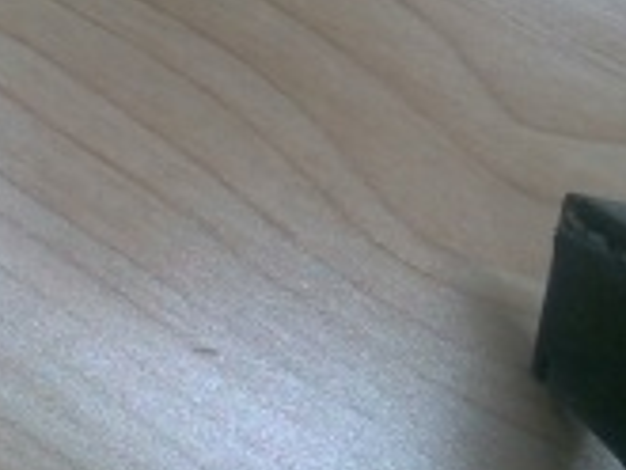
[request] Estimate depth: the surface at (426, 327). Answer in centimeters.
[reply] Approx. 11.2 centimetres
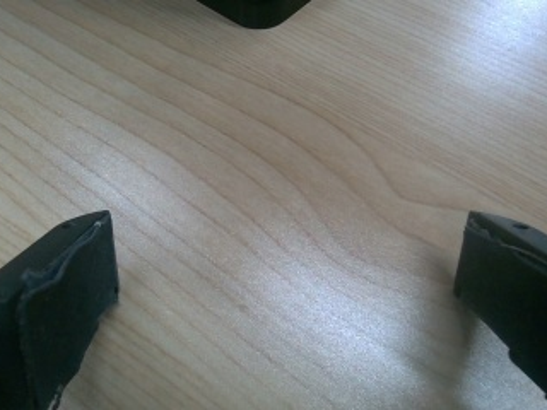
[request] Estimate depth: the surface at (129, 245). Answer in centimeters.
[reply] Approx. 10.5 centimetres
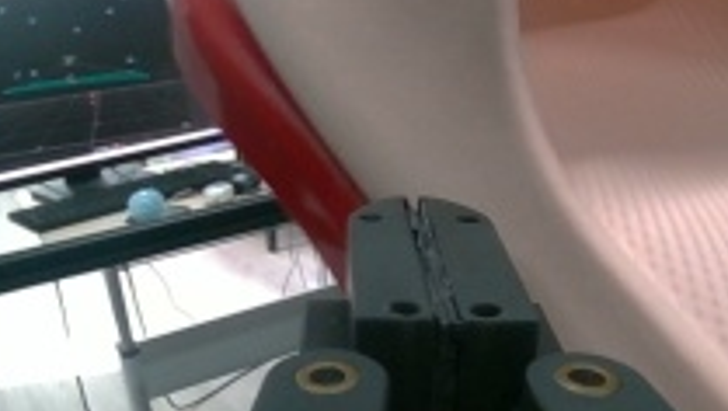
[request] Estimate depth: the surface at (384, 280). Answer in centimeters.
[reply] Approx. 9.2 centimetres
